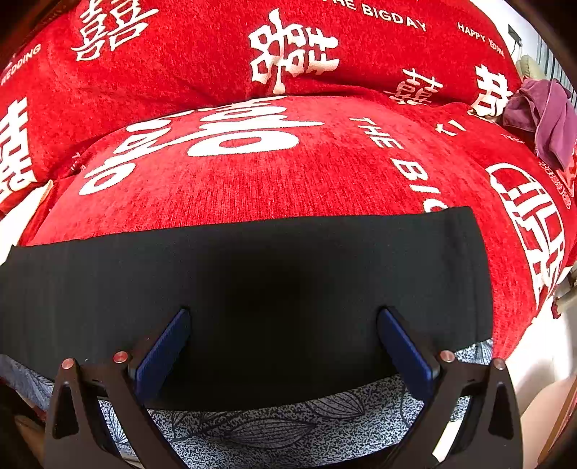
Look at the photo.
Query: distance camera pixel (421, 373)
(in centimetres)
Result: 6cm
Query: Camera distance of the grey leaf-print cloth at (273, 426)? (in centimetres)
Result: 8cm
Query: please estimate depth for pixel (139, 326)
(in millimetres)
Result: 102mm
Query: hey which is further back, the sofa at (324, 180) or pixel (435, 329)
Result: the sofa at (324, 180)
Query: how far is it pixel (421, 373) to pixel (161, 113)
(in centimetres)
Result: 51cm
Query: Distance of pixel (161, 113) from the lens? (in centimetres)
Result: 34cm
